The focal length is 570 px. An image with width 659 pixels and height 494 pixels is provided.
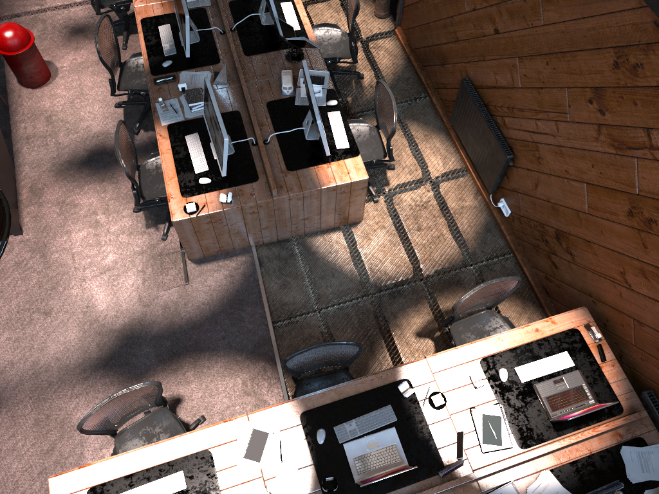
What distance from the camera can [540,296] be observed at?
208 inches

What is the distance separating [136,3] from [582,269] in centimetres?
515

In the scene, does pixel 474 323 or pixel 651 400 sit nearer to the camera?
pixel 651 400

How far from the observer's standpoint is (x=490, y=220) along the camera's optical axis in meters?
5.73

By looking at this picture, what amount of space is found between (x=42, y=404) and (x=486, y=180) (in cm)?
449

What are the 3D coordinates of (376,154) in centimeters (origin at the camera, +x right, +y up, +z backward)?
(45, 90, -551)

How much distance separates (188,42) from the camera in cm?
543

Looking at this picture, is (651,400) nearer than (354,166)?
Yes

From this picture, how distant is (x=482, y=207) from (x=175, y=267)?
10.1ft

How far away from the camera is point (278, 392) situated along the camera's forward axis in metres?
4.86

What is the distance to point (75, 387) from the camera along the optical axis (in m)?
4.85

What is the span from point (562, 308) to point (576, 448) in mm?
1416

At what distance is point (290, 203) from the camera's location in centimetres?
506

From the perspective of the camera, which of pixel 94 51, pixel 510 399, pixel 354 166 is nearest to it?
pixel 510 399

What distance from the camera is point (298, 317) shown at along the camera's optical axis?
520 centimetres

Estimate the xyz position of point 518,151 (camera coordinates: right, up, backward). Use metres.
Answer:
(1.68, 0.85, -5.07)

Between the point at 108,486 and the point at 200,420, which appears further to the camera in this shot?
the point at 200,420

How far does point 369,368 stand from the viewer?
4.98m

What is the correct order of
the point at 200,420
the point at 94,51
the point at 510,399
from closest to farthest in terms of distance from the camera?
the point at 510,399 → the point at 200,420 → the point at 94,51

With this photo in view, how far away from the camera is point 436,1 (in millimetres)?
5824

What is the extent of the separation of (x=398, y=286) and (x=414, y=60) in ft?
9.47

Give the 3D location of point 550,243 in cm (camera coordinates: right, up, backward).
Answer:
(192, 3, -496)

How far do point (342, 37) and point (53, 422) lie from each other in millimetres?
4728
